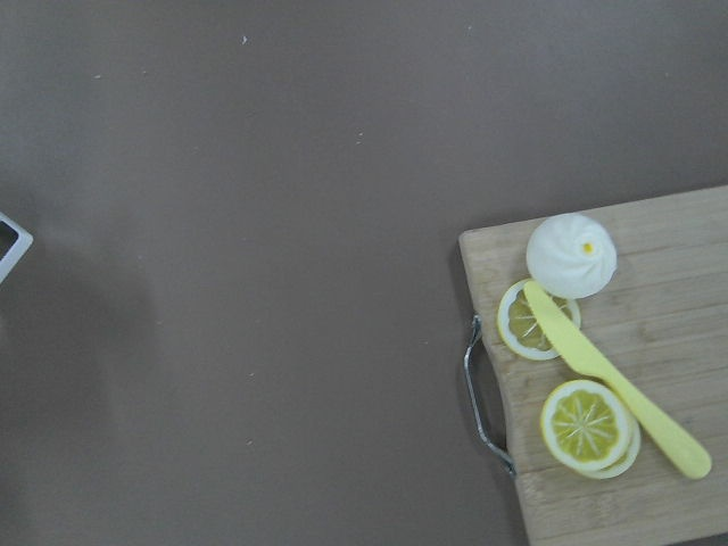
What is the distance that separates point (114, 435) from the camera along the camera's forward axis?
1.221 ft

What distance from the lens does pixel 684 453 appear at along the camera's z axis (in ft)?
1.147

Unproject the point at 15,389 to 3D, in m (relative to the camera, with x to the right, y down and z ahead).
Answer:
(-0.249, 0.081, 0.376)

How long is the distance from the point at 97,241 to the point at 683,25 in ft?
1.603

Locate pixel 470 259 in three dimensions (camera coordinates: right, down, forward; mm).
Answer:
(75, -12, 376)

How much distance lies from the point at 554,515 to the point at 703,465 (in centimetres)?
10.4

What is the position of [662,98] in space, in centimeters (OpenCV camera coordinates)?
(23.4, -13.9, 41.4)

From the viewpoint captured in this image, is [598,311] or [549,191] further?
[549,191]

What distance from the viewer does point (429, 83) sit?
1.355 ft

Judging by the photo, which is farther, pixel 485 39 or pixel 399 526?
pixel 485 39

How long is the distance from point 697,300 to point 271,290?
0.308m

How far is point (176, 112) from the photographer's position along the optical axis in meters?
0.407

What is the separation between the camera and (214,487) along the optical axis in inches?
14.48

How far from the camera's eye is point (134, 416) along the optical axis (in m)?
0.374

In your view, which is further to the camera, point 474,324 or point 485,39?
point 485,39

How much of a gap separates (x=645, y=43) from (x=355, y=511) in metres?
0.421

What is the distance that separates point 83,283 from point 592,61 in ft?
1.392

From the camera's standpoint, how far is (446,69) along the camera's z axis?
16.34 inches

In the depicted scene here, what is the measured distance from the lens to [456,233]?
15.56 inches

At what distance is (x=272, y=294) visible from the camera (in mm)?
387

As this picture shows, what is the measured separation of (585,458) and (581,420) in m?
0.024
